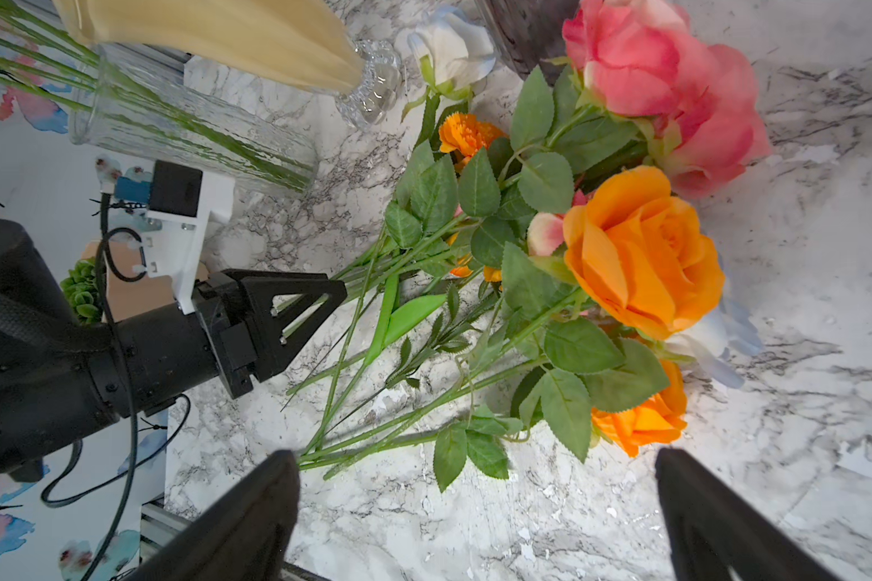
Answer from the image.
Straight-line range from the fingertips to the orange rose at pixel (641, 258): 11 cm.
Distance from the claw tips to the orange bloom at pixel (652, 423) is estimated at 15 cm.
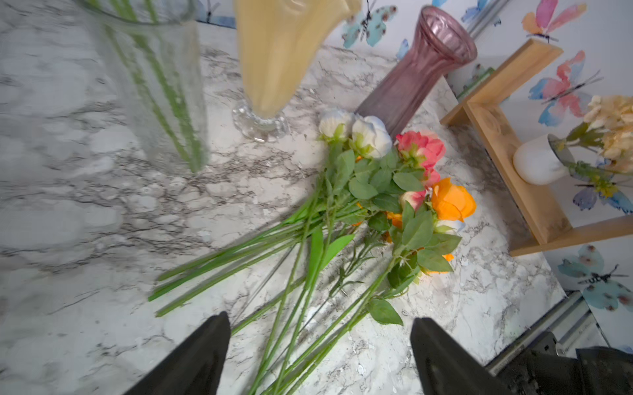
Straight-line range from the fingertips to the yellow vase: 24 cm.
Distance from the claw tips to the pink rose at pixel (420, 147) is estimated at 37 cm.
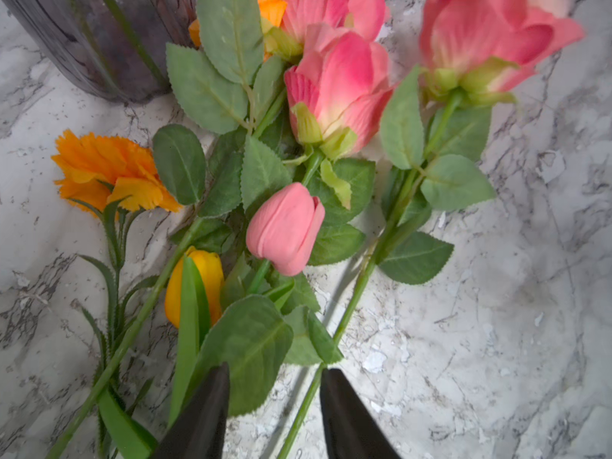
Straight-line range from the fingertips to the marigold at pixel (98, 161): 14 cm.
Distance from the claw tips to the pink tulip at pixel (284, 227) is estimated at 6 cm.
